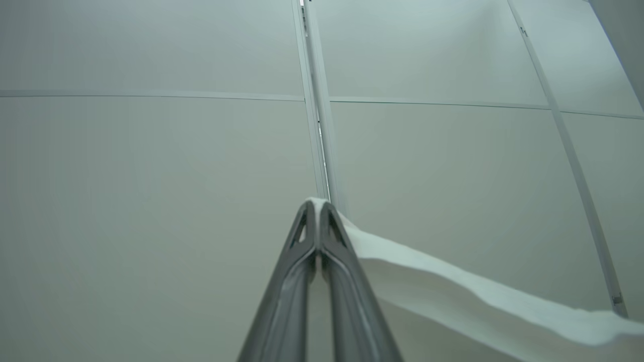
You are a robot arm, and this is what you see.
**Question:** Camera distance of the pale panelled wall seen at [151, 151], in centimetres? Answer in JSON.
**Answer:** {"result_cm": 47}

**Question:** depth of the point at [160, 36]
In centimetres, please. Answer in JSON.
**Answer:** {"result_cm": 55}

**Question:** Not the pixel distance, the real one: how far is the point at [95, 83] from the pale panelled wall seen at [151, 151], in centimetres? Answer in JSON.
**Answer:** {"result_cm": 20}

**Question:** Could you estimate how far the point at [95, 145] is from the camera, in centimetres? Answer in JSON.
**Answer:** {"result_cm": 45}

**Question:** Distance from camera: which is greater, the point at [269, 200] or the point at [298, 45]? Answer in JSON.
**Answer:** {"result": "point at [298, 45]"}

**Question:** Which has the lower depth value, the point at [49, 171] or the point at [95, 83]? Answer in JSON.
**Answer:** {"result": "point at [49, 171]"}

